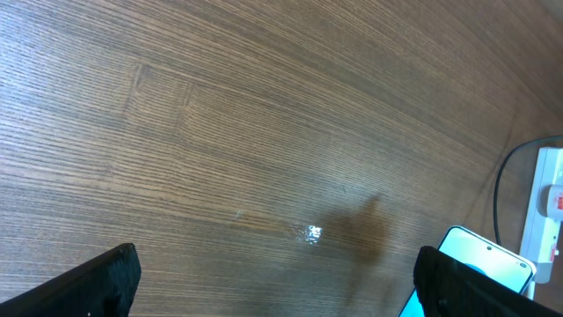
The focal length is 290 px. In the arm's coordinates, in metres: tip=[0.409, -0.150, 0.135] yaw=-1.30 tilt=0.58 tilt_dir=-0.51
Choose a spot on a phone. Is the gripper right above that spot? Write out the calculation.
Phone: at (493, 261)
Spot straight below the gripper: (203, 190)
Offset right in the image ≈ 0.214 m
Offset up in the image ≈ -0.055 m
Image right, in the arm's axes = (cos(yaw), sin(yaw)) = (cos(-1.30), sin(-1.30)) = (0.267, -0.964)
Image up, in the arm's axes = (-sin(yaw), cos(yaw)) = (0.964, 0.267)
Move = offset right × image right + offset up × image up = 0.214 × (0.267, -0.964) + (-0.055) × (0.964, 0.267) = (0.004, -0.221) m
New position = tip + move = (0.409, -0.150) + (0.004, -0.221) = (0.413, -0.371) m
Distance to move = √(0.004² + (-0.221)²) = 0.221 m
Lined up (within 0.02 m)? 0.221 ≥ 0.02, so no
